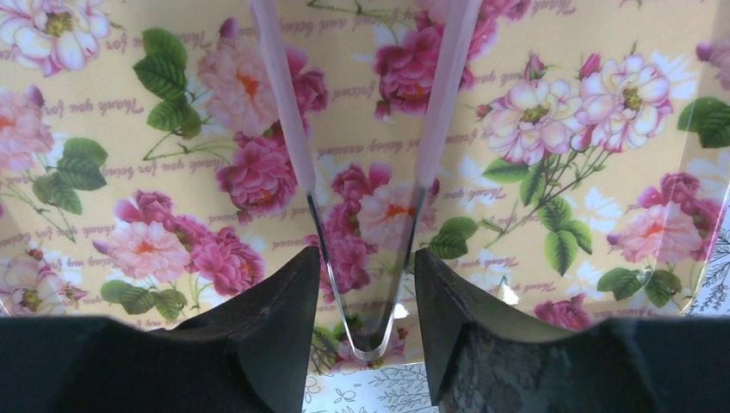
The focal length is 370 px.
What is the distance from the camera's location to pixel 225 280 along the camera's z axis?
0.543ft

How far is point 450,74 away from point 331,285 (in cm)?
10.1

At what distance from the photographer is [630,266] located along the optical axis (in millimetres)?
174

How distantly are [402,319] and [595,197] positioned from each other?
101 millimetres

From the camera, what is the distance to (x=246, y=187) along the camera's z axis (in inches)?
5.80

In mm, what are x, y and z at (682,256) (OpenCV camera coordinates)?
(139, 20, 164)

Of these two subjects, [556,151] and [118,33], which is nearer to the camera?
[118,33]

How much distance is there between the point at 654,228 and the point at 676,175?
0.025 metres

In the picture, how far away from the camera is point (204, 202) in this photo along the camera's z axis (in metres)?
0.149

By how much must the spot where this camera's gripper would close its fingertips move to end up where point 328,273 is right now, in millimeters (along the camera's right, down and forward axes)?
(-17, 9, 15)

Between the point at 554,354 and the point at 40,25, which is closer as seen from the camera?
the point at 554,354

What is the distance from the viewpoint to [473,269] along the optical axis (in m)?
0.169

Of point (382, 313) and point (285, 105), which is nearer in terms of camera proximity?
point (285, 105)

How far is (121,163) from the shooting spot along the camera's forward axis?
142 millimetres

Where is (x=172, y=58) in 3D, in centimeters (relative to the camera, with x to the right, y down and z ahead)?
(-6.8, -5.3, 12.7)

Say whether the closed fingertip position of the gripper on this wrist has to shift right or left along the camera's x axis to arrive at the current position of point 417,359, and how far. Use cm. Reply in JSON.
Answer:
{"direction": "right", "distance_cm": 2.4}

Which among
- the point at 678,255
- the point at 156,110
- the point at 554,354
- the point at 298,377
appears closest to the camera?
the point at 554,354

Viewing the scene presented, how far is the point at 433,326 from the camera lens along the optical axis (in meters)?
0.107

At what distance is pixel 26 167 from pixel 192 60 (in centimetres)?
8.1

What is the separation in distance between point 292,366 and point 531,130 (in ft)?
0.389

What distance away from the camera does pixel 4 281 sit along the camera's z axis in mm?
150

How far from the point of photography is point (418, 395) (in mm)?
206

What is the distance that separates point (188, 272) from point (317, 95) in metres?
0.096

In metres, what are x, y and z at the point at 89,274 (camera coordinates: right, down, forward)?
(-0.123, 0.028, 0.163)

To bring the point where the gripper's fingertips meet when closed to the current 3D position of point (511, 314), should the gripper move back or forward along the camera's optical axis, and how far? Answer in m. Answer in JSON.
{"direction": "back", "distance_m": 0.067}

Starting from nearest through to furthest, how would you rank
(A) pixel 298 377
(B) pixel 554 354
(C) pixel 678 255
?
(B) pixel 554 354 → (A) pixel 298 377 → (C) pixel 678 255

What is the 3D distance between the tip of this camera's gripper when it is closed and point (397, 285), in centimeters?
3.0
